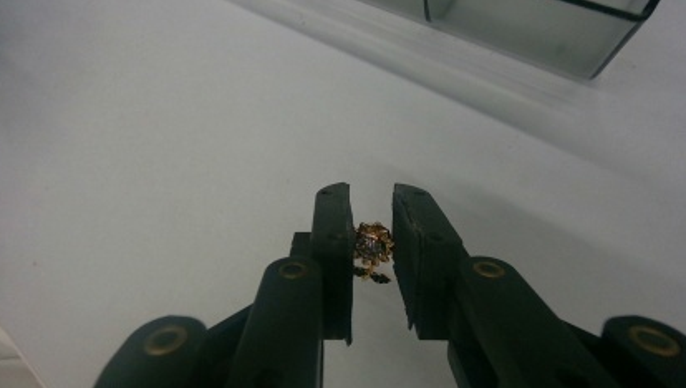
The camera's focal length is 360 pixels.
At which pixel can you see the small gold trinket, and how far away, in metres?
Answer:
371,249, 0.094 metres
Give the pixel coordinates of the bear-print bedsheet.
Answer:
I'd need a view that shows the bear-print bedsheet, and this one doesn't.
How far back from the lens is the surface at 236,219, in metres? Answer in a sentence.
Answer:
The depth is 0.164 metres.
